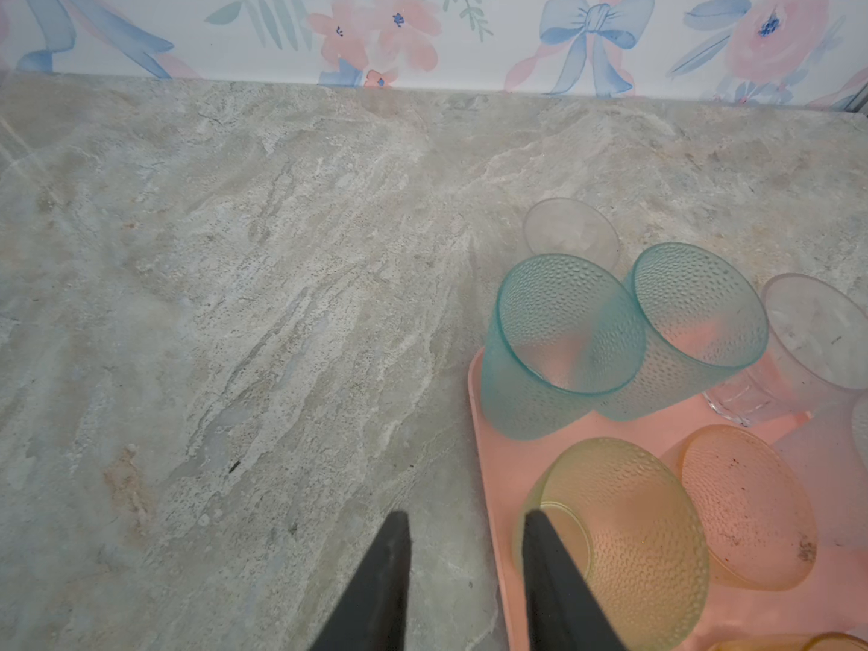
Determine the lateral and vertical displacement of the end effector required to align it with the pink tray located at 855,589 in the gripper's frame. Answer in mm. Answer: Move 261 mm to the right and 198 mm down.
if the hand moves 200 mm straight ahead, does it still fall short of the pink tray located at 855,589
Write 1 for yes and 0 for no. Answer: 0
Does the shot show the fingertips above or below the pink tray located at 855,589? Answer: In the shot, the fingertips are above the pink tray located at 855,589.
